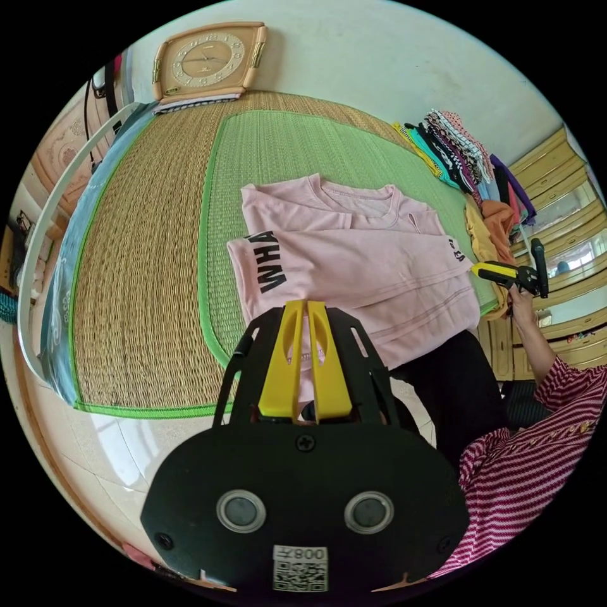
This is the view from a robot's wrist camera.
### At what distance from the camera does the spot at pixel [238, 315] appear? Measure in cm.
Approx. 21.9 cm.

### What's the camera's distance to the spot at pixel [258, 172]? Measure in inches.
Approx. 11.0 in.

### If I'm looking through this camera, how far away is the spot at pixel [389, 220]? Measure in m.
Approx. 0.340 m.

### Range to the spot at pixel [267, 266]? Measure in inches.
Approx. 9.2 in.

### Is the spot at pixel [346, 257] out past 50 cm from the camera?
No.

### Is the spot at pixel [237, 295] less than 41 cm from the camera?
Yes.

